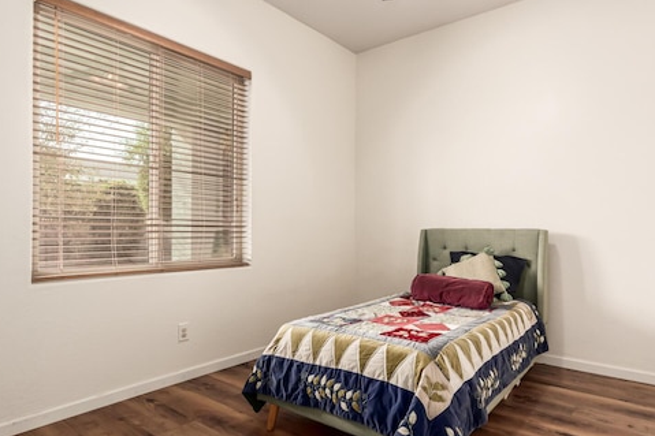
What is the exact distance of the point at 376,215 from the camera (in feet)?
14.2

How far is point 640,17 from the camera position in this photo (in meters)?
2.92

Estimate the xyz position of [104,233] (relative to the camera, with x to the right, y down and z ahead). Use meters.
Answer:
(-1.34, 0.09, 2.69)

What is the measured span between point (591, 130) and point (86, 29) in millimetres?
3389

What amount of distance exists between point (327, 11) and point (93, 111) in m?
2.10

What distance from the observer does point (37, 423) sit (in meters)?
2.33

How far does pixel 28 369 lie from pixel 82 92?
5.05ft

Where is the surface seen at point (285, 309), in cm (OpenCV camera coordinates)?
(-36, 79, 376)

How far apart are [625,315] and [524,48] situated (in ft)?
7.10

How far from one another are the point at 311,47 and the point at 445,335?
9.86 ft

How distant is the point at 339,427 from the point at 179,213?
1.84m

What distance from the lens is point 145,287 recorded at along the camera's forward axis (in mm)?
2822

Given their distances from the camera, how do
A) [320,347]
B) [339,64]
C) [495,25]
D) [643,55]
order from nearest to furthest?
[320,347] → [643,55] → [495,25] → [339,64]

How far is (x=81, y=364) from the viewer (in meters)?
2.51

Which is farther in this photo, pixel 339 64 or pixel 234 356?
pixel 339 64

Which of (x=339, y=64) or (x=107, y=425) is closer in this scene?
(x=107, y=425)

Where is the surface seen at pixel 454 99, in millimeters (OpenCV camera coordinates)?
(1135, -1054, 3814)

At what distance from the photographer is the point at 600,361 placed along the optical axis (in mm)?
3030

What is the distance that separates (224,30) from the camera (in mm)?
3329

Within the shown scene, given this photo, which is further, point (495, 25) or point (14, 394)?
point (495, 25)

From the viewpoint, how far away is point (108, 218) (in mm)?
2709

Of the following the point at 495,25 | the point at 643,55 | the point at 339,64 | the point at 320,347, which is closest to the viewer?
the point at 320,347

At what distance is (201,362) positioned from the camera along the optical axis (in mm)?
3154
